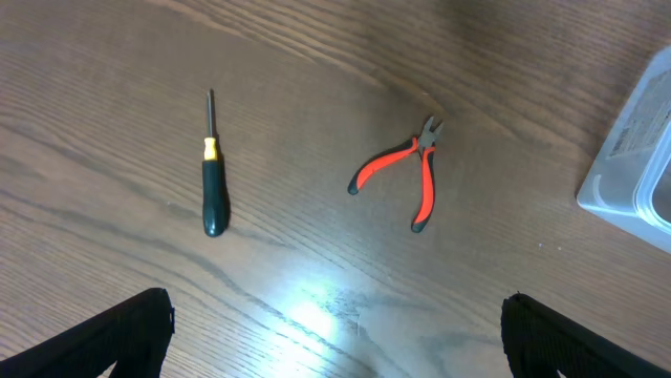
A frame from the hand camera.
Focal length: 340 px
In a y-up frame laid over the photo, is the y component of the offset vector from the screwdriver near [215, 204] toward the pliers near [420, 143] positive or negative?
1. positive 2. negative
1
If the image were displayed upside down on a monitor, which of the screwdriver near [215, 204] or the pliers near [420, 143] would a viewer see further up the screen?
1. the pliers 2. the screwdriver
2
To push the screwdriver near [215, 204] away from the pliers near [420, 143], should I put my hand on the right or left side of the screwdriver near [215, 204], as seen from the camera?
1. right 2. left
1
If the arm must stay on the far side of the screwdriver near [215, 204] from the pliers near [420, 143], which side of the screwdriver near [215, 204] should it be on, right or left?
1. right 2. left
2
